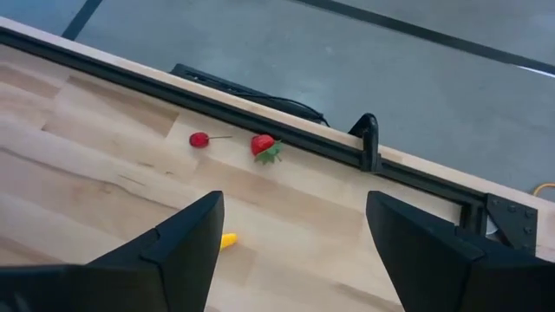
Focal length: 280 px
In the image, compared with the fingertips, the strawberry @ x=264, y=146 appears higher.
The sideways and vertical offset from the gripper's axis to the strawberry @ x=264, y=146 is 0.025 m to the left and 0.058 m down.
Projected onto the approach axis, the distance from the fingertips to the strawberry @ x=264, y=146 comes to 0.238 m.
